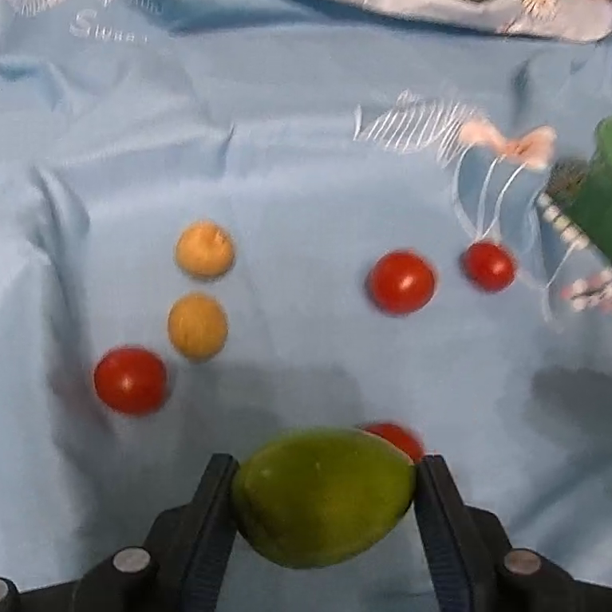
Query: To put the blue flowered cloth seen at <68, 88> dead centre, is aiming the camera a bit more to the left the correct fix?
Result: yes
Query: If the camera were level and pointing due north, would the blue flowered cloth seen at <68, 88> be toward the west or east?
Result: west
